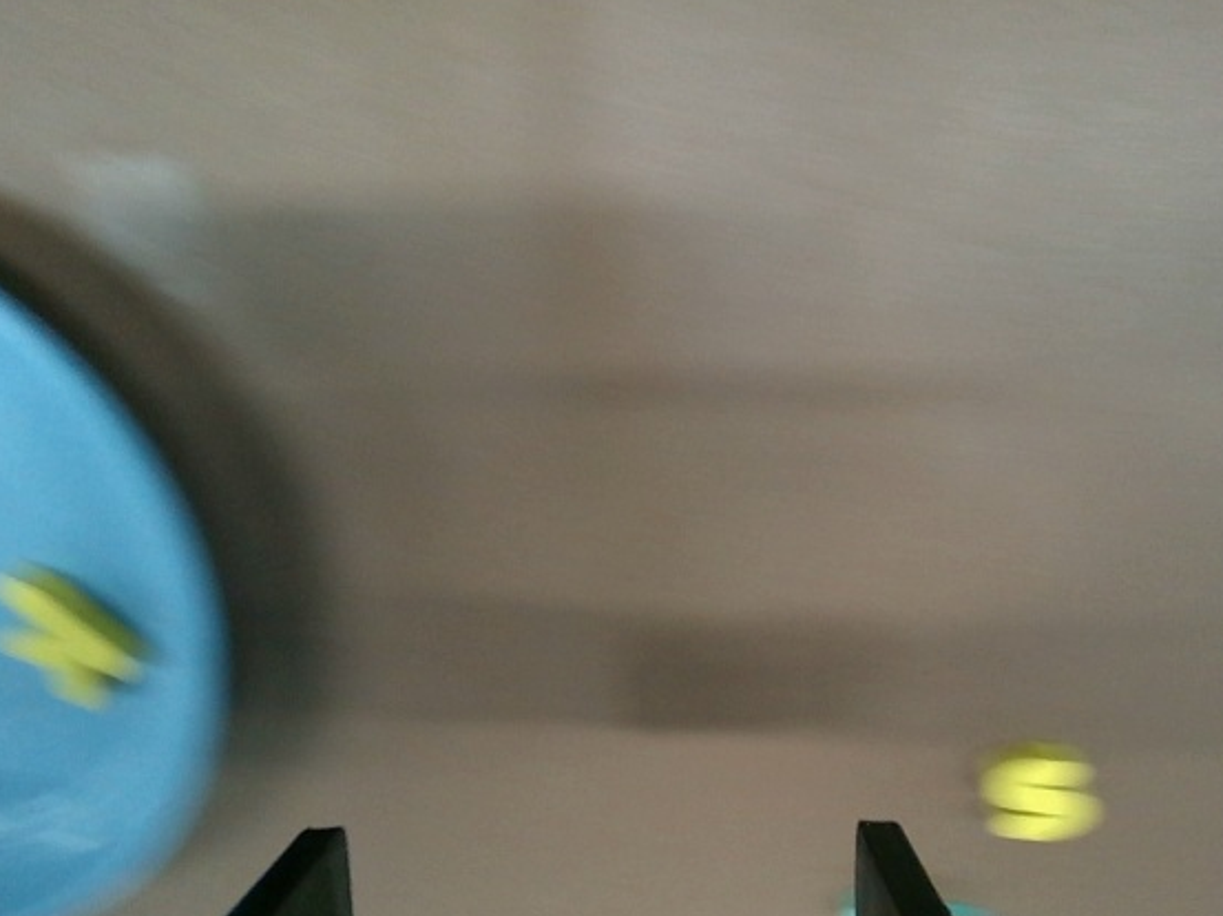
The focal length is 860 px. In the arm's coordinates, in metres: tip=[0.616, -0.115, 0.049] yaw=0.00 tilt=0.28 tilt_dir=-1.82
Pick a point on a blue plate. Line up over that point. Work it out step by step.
Blue plate: at (56, 463)
Where the gripper would land: (635, 682)
Gap right in the picture ≈ -0.133 m
Gap up in the picture ≈ 0.062 m
Picture right, in the arm's axes = (cos(yaw), sin(yaw)) = (cos(0.00), sin(0.00)) = (1.000, 0.000)
Picture up, in the arm's axes = (-sin(yaw), cos(yaw)) = (0.000, 1.000)
Move = gap right × picture right + gap up × picture up = -0.133 × (1.000, 0.000) + 0.062 × (0.000, 1.000) = (-0.133, 0.062) m
New position = tip + move = (0.616, -0.115) + (-0.133, 0.062) = (0.483, -0.053) m
Length of the move = √((-0.133)² + 0.062²) = 0.147 m
Lined up to begin with (within 0.02 m)? 0.147 ≥ 0.02, so no
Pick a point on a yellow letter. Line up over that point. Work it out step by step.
Yellow letter: at (69, 636)
Where the gripper would land: (635, 682)
Gap right in the picture ≈ -0.139 m
Gap up in the picture ≈ 0.018 m
Picture right, in the arm's axes = (cos(yaw), sin(yaw)) = (cos(0.00), sin(0.00)) = (1.000, 0.000)
Picture up, in the arm's axes = (-sin(yaw), cos(yaw)) = (0.000, 1.000)
Move = gap right × picture right + gap up × picture up = -0.139 × (1.000, 0.000) + 0.018 × (0.000, 1.000) = (-0.139, 0.018) m
New position = tip + move = (0.616, -0.115) + (-0.139, 0.018) = (0.477, -0.097) m
Length of the move = √((-0.139)² + 0.018²) = 0.140 m
Lined up to begin with (within 0.02 m)? 0.140 ≥ 0.02, so no
